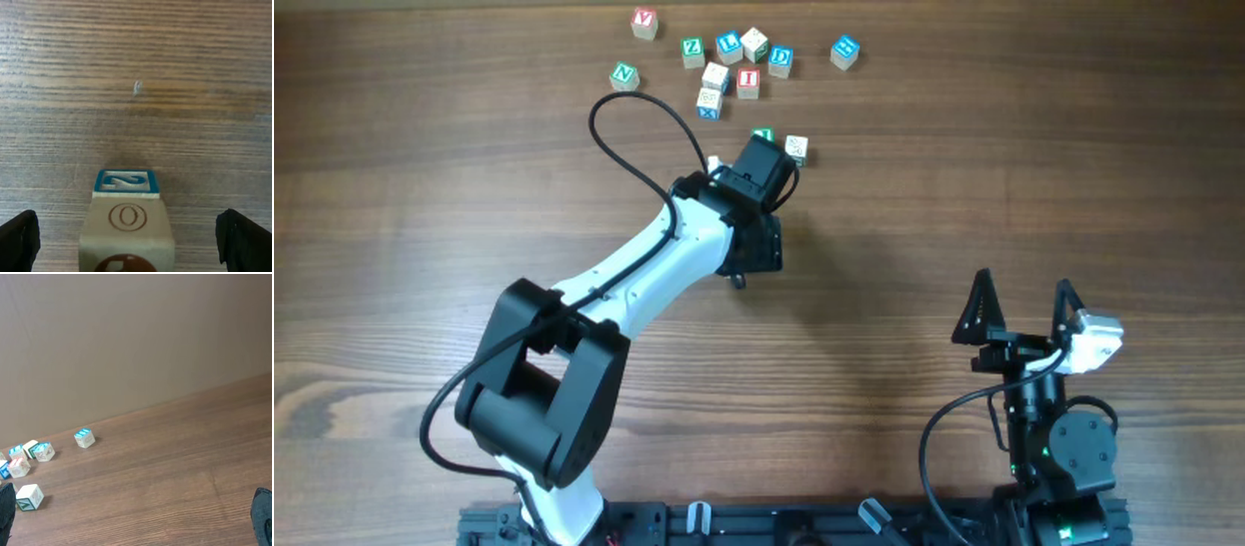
### Tell me how far the end effector's fingertips are from the tower at (127, 234). [m] Digits only.
0.018

